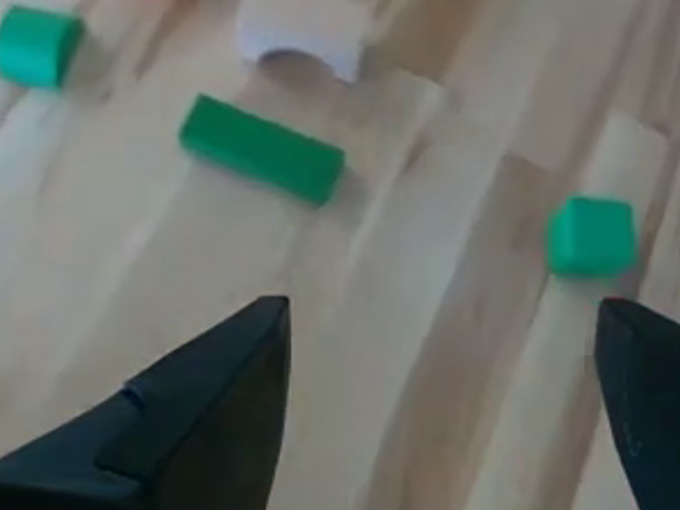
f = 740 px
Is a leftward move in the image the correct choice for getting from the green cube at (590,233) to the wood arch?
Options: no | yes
yes
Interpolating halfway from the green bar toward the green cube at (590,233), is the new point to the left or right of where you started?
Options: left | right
right
